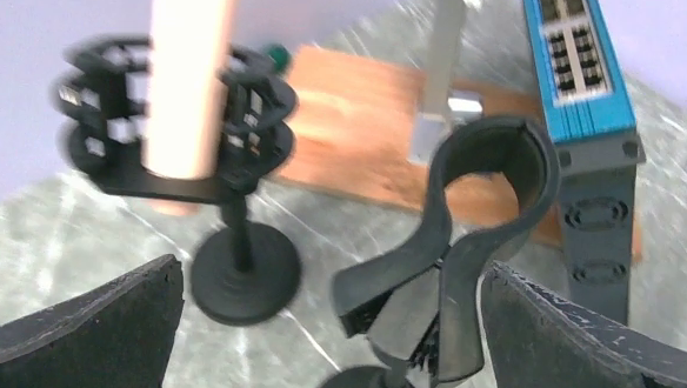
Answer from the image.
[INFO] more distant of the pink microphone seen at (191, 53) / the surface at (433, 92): surface at (433, 92)
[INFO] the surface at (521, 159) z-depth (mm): 190
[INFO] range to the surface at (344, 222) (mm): 547
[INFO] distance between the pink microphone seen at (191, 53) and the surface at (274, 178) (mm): 351
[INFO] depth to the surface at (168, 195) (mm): 221
